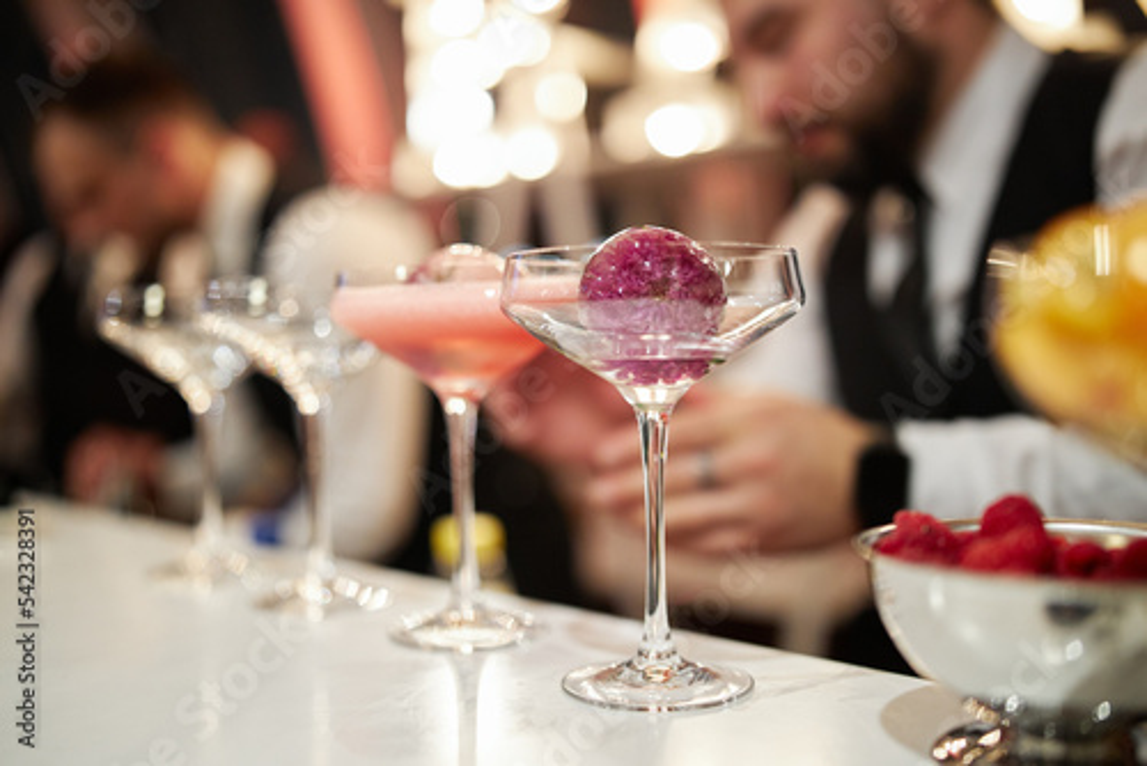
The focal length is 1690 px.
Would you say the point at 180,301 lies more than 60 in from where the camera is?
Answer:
No
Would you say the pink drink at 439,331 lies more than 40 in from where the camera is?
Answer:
No
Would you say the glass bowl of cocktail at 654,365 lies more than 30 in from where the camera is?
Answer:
No
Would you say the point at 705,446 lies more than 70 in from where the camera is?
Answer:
No
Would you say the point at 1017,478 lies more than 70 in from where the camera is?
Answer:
No
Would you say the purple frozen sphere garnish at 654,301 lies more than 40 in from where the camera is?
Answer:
No
